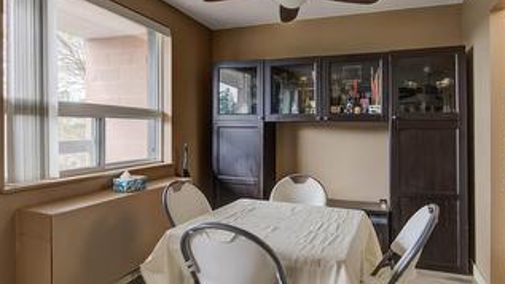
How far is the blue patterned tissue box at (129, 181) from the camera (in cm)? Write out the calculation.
Endpoints: (112, 182), (147, 181)
Actual size ≈ 27.1 cm
Apparent size = sqrt((147 - 112)^2 + (182 - 181)^2) = 35 px
Focal length ≈ 370 px
Distance = focal length * actual size / apparent size = 370 * 27.1 / 35 = 286.5 cm
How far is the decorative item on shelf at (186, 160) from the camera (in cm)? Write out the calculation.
Endpoints: (186, 143), (186, 177)
Actual size ≈ 35.3 cm
Apparent size = 177 - 143 = 34 px
Distance = focal length * actual size / apparent size = 370 * 35.3 / 34 = 384.1 cm
